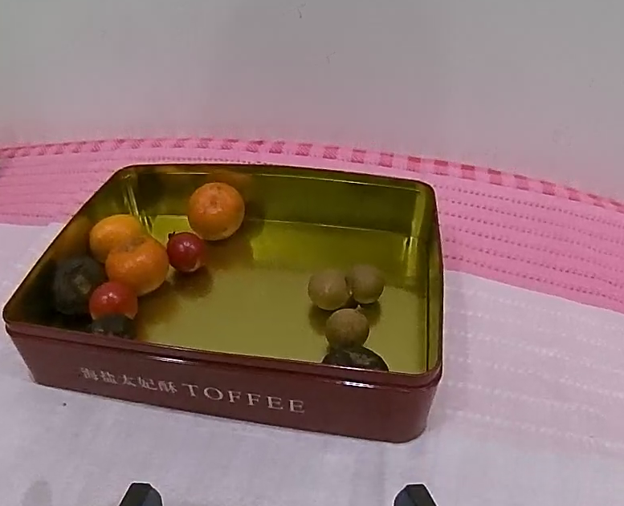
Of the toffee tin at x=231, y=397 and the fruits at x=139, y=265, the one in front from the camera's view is the toffee tin.
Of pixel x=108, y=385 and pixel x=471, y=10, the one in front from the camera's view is pixel x=108, y=385.
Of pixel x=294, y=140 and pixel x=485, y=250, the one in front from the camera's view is pixel x=485, y=250.
